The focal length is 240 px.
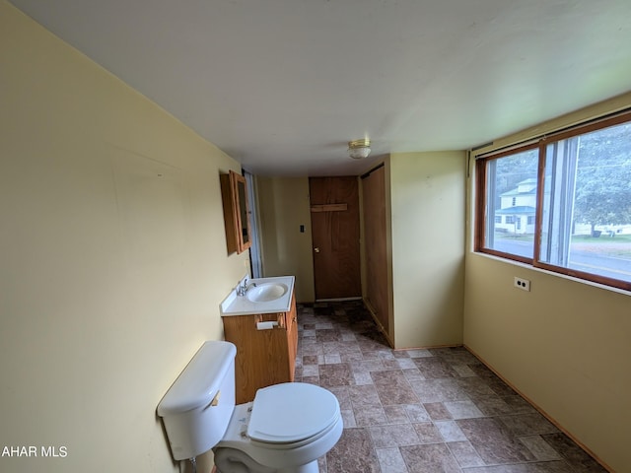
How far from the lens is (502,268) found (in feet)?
7.00

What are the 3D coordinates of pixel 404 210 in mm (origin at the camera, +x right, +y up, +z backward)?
(933, 273, -2549)

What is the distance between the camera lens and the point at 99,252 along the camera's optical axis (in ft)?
2.59

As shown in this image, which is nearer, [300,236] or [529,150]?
[529,150]

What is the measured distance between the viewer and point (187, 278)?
4.50 feet

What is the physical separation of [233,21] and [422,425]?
8.11 feet

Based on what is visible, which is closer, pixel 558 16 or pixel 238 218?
pixel 558 16

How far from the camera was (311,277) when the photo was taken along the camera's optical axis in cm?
413

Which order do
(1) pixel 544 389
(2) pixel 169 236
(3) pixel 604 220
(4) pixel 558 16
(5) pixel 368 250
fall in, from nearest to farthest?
(4) pixel 558 16 → (2) pixel 169 236 → (3) pixel 604 220 → (1) pixel 544 389 → (5) pixel 368 250

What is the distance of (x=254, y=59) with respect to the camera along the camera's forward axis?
812mm

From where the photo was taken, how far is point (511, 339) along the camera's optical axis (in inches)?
82.0

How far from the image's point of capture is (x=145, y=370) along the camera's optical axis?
3.15 ft

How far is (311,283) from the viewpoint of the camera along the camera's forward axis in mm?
4145

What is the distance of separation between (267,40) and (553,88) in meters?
1.35

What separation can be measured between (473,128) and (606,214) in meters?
0.92

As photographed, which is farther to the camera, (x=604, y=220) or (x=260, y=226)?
(x=260, y=226)

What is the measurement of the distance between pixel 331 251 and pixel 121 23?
3.67m

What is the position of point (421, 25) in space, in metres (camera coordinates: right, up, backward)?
(0.30, 0.60, -0.69)

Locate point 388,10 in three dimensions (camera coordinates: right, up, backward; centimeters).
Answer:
(19, 59, -64)

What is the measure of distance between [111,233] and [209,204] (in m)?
0.97

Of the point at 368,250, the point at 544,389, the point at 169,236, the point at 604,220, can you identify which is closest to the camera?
the point at 169,236

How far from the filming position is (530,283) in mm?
1853

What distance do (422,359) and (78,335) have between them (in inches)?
109
